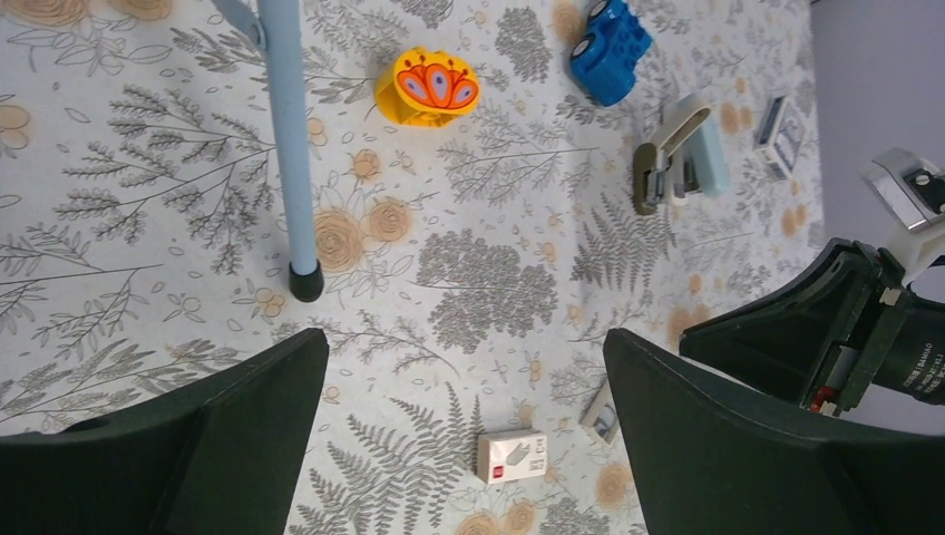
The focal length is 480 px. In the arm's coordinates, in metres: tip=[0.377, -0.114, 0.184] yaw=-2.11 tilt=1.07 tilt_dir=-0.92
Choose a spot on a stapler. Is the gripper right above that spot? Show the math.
Stapler: pixel (672, 156)
Spot straight below the gripper: (313, 322)
Error right in the picture ≈ 0.332 m
Error up in the picture ≈ 0.157 m
Picture right, in the arm's axes = (cos(yaw), sin(yaw)) = (cos(-2.11), sin(-2.11)) = (-0.513, -0.858)
Picture up, in the arm's axes = (-sin(yaw), cos(yaw)) = (0.858, -0.513)
Move = error right * picture right + error up * picture up = 0.332 * (-0.513, -0.858) + 0.157 * (0.858, -0.513) = (-0.036, -0.365) m
Target = tip + move = (0.377, -0.114) + (-0.036, -0.365) = (0.341, -0.479) m
Distance to move = sqrt((-0.036)^2 + (-0.365)^2) = 0.367 m
Lined up (within 0.02 m)? 0.367 >= 0.02, so no
